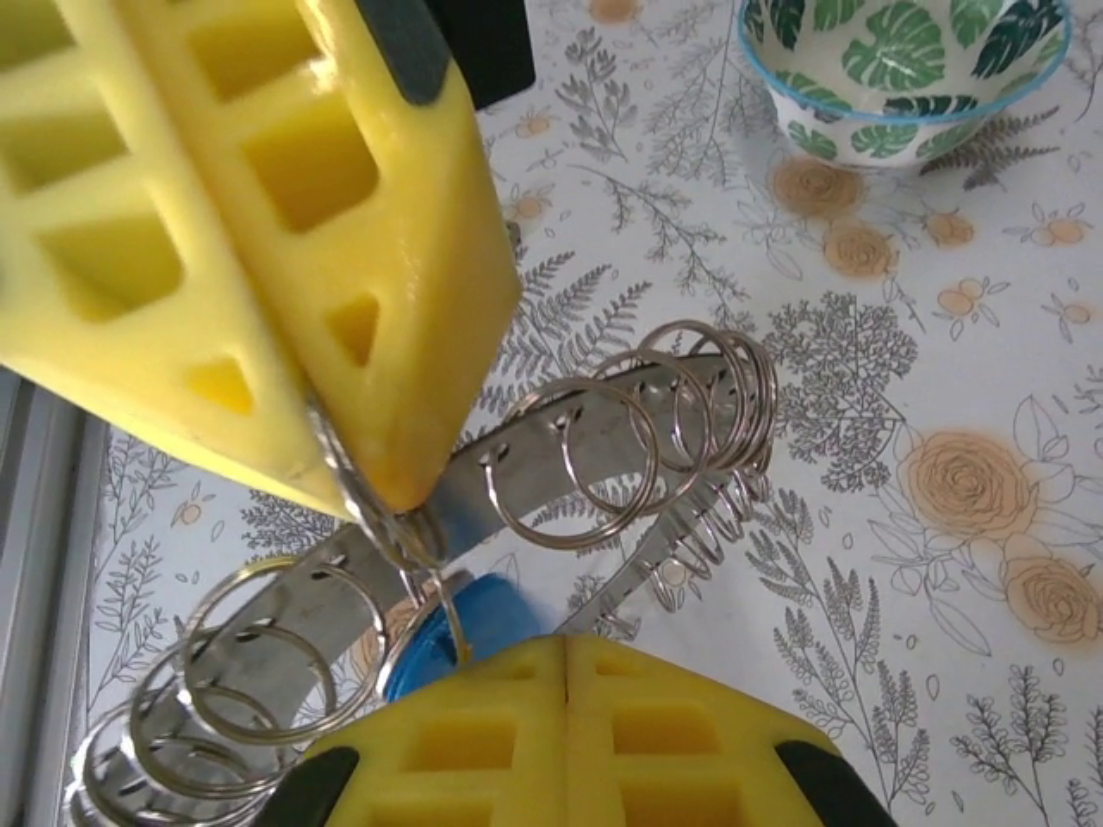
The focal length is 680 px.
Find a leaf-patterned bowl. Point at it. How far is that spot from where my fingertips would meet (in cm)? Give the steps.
Where the fingertips would meet: pixel (565, 669), depth ≈ 9.3 cm
Leaf-patterned bowl: pixel (879, 81), depth ≈ 31.1 cm
Forward = object depth - fingertip depth = 31.1 - 9.3 = 21.8 cm
Right of the fingertips ≈ 15.0 cm
Down from the fingertips ≈ -19.0 cm
Total distance = √(forward² + right² + down²) = √(21.8² + 15.0² + (-19.0)²) = 32.6 cm
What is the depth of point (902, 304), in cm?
26.3
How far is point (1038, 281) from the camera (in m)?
0.261
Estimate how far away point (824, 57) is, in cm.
31.5
